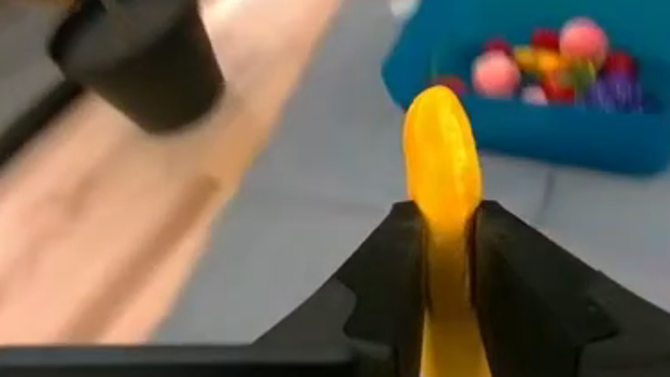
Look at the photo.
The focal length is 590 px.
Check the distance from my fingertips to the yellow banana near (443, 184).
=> 11 millimetres
